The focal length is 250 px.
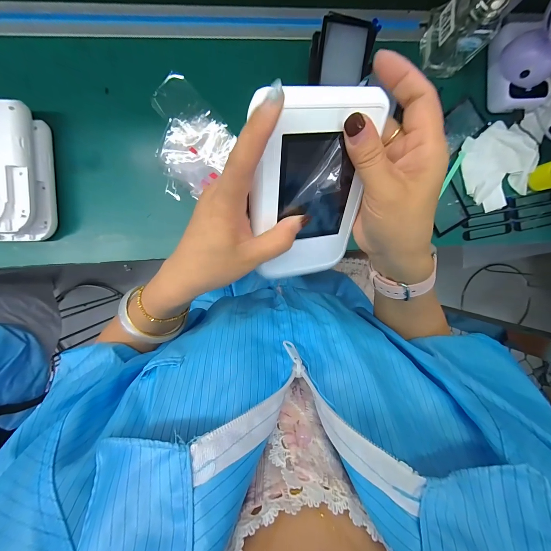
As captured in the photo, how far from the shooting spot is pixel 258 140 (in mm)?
137

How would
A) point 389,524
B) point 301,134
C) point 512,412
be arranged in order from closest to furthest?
point 389,524, point 301,134, point 512,412

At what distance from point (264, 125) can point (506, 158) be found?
1.435 feet

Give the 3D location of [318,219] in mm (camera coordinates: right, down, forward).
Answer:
(36, -47, 214)

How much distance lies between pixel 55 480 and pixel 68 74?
0.452 m

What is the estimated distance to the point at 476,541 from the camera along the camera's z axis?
0.114 meters

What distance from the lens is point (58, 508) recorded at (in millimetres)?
129

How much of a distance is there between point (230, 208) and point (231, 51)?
0.375 m

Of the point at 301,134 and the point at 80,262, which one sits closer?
the point at 301,134

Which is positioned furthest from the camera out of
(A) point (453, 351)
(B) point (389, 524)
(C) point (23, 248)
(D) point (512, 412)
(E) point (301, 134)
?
(C) point (23, 248)

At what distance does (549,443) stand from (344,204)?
0.222 meters

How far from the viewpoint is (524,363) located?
326 mm

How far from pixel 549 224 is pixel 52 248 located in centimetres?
75.3

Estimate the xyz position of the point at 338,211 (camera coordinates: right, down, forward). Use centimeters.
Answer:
(5.3, -5.3, 21.2)

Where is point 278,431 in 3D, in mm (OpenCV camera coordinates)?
(2, 95, 155)

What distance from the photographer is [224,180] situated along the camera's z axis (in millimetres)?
156

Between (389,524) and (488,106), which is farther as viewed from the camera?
(488,106)

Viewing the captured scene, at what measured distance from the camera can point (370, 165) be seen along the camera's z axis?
16.6cm

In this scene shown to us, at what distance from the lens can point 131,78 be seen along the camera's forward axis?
1.153ft

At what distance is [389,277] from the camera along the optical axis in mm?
233

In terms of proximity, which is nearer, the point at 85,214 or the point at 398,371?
the point at 398,371

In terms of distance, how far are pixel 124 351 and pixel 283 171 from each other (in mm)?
220

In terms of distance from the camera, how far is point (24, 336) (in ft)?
1.886
